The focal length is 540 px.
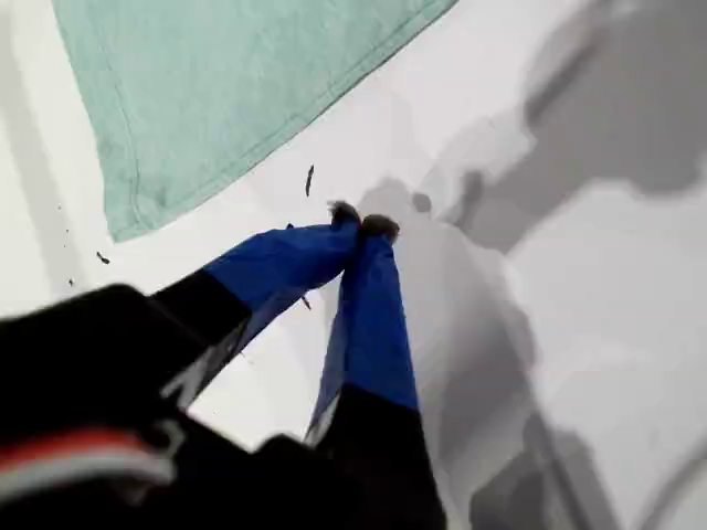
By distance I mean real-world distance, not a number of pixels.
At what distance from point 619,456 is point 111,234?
0.756ft

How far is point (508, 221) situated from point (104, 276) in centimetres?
20.5

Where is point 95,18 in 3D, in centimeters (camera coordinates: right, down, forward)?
(-11.4, -11.1, 24.6)

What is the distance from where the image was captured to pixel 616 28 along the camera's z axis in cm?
13.3

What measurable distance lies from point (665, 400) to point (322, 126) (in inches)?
5.11

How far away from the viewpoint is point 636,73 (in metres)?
0.13

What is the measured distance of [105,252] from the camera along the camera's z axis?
0.880ft

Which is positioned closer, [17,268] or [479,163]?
[479,163]

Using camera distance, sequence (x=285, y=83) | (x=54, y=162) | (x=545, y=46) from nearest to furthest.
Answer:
(x=545, y=46) → (x=285, y=83) → (x=54, y=162)

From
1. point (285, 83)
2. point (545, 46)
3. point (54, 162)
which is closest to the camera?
point (545, 46)

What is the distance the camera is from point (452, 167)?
161mm

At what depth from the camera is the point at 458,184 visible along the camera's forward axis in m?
0.16

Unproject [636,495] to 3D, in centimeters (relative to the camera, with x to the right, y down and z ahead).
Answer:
(7.7, 6.2, 14.8)

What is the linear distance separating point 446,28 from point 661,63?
0.186 feet

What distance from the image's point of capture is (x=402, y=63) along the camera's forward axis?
0.17 m

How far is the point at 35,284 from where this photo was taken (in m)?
0.31

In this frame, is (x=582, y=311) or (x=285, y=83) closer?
(x=582, y=311)

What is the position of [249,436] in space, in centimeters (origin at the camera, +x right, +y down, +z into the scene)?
(-4.2, 7.2, 22.7)

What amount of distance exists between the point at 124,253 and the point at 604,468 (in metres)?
0.22

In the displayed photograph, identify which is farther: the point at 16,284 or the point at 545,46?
the point at 16,284

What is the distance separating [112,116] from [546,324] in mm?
209

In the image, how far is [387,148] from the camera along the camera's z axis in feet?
0.56

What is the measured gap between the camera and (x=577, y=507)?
157mm
